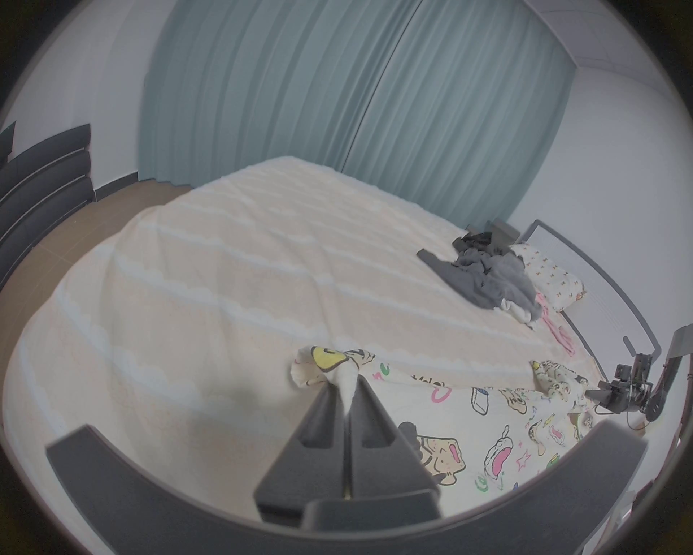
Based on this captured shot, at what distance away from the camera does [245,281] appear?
0.17 metres

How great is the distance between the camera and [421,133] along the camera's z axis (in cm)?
101.8

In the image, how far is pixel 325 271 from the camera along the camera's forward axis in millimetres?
227

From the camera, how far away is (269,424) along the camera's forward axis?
0.09m

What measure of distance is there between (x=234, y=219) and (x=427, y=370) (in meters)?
0.31

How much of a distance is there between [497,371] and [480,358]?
3.5 cm

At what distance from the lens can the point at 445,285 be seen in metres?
0.34

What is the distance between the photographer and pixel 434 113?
92.6cm

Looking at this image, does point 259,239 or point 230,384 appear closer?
point 230,384

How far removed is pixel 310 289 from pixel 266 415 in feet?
0.41

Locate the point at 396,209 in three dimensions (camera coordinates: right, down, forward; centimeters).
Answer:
(19.4, -26.0, 67.9)

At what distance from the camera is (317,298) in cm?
18.7

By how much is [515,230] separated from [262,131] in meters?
2.25

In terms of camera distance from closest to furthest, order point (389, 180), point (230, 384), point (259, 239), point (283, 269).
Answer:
point (230, 384)
point (283, 269)
point (259, 239)
point (389, 180)

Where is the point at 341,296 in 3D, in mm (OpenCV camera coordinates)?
(-4, 21, 203)

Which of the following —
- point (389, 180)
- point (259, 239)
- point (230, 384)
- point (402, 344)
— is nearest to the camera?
point (230, 384)

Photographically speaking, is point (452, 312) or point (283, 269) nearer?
point (283, 269)

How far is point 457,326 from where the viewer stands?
0.24 metres

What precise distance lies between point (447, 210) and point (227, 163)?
171.9cm

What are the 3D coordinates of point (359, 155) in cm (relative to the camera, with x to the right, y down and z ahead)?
(9.4, -80.4, 110.3)

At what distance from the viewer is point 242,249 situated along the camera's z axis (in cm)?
20.2

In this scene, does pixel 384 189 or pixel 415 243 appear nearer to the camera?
pixel 415 243

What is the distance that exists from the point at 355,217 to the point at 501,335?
1.296 feet
